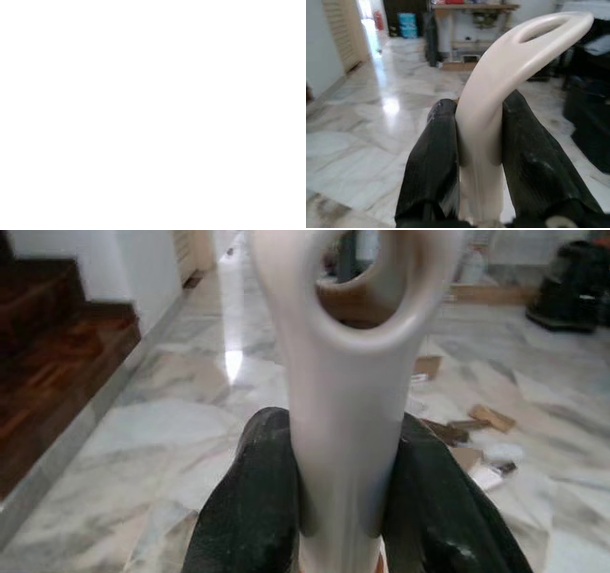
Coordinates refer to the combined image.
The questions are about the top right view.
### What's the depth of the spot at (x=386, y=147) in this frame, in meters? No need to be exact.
1.17 meters

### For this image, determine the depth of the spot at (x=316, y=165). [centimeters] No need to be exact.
105 centimeters

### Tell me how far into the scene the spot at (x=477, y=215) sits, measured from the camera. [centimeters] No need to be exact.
10 centimeters

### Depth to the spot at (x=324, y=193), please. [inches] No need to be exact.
36 inches

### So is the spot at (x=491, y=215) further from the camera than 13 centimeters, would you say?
No

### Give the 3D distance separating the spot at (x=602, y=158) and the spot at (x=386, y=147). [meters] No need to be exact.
1.19 meters

